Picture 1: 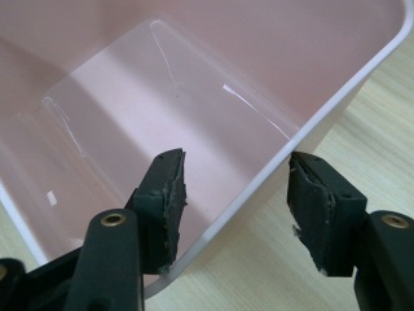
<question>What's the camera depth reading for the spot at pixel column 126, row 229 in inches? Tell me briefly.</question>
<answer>2.6 inches from the camera.</answer>
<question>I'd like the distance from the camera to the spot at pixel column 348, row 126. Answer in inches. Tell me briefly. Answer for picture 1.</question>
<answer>Its depth is about 8.8 inches.</answer>
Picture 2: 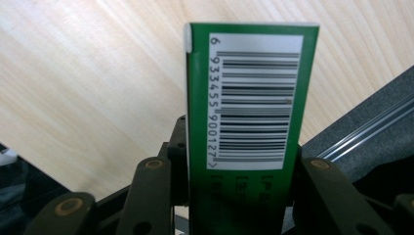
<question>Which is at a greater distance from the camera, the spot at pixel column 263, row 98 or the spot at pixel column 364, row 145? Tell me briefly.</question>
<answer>the spot at pixel column 364, row 145</answer>
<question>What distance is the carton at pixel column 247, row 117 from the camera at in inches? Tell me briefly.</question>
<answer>Roughly 2.4 inches from the viewpoint.</answer>
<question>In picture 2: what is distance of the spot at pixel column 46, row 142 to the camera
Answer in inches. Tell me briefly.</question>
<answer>Roughly 9.2 inches.</answer>
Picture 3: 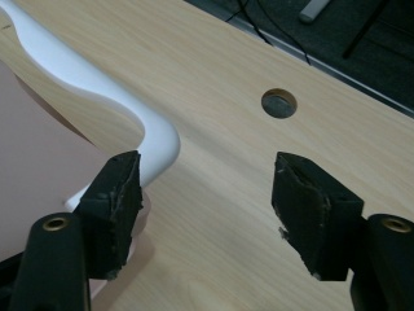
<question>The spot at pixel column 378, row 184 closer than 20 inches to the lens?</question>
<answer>yes</answer>
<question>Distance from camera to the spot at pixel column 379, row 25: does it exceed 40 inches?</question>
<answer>yes</answer>
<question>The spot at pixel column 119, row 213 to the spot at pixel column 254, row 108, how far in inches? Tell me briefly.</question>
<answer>They're about 13.6 inches apart.</answer>
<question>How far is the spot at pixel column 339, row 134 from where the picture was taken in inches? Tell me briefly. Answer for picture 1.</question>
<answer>About 8.7 inches from the camera.</answer>
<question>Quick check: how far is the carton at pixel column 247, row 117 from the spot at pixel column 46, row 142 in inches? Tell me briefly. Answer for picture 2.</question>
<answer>roughly 10.2 inches</answer>
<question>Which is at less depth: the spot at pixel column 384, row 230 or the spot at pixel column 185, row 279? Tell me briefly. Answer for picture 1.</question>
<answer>That's the spot at pixel column 384, row 230.</answer>
